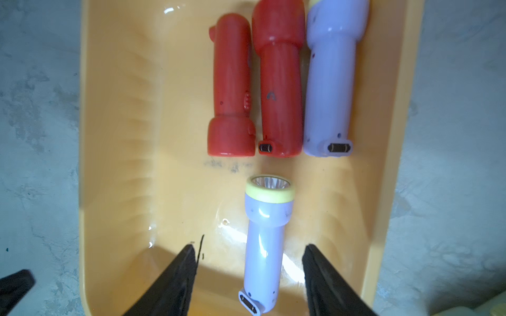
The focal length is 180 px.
Measured sideways from the fingers, the position of the lilac torch at (x=266, y=240) is 0.5 inches right.
The gripper's remaining advance to be level with the lilac torch at (x=266, y=240) is 1.8 inches.
